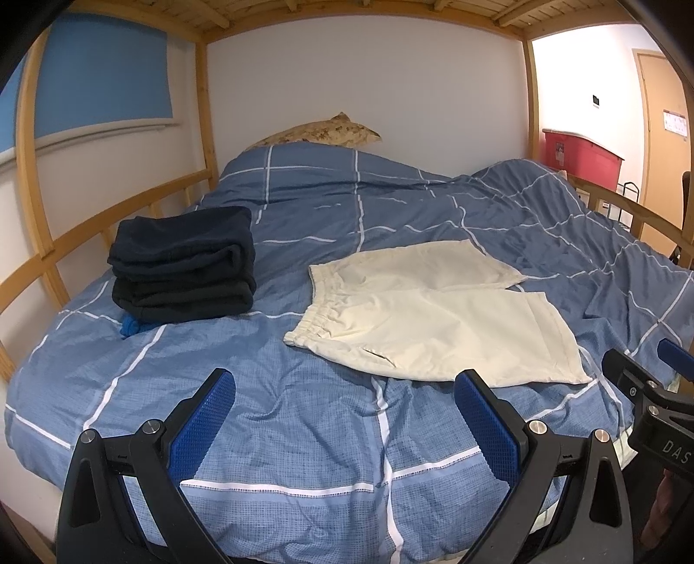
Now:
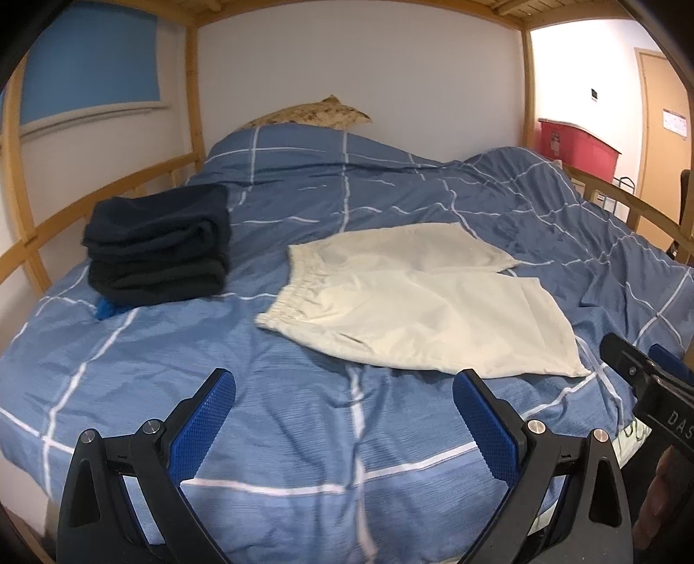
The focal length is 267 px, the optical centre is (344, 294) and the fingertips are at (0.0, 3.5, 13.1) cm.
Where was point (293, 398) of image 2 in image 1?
[325, 409]
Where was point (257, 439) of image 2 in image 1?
[294, 446]
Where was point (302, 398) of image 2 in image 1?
[333, 409]
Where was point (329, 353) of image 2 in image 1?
[356, 367]
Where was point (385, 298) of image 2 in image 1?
[403, 316]
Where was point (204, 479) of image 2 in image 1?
[246, 484]
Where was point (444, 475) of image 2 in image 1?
[460, 473]
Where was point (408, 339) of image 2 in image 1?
[426, 355]
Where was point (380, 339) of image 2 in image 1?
[400, 355]
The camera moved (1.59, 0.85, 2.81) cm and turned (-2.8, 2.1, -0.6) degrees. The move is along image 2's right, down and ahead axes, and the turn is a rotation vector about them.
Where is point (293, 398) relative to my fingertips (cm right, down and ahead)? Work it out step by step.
In image 1: (325, 409)
Lens distortion: too large to triangulate
Depth by eye: about 20.6 cm
Right of the camera: about -4.2 cm
Down from the camera: about 8.6 cm
From the fingertips = (right, down, depth) - fingertips = (-4.2, 8.6, 20.6) - (0.0, 3.5, 13.1) = (-4.2, 5.1, 7.5) cm
Would the fingertips close on that exact spot? no
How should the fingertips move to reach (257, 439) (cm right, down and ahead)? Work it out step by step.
In image 1: (294, 446)
Lens distortion: too large to triangulate
Depth by eye: about 18.1 cm
Right of the camera: about -6.9 cm
Down from the camera: about 11.5 cm
From the fingertips = (right, down, depth) - fingertips = (-6.9, 11.5, 18.1) - (0.0, 3.5, 13.1) = (-6.9, 8.0, 5.0) cm
Would the fingertips close on that exact spot? no
